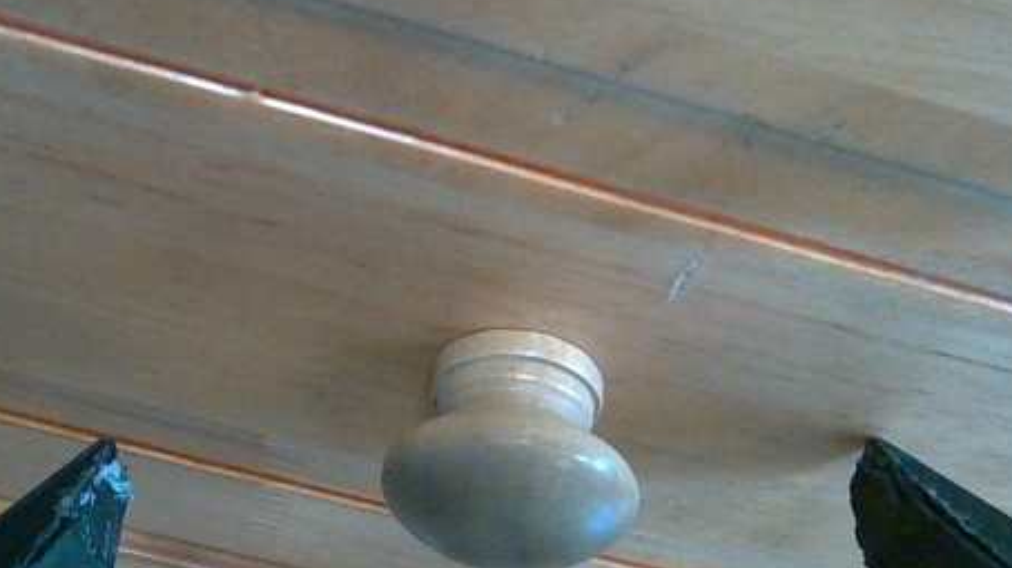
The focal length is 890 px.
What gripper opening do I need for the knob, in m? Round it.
around 0.02 m
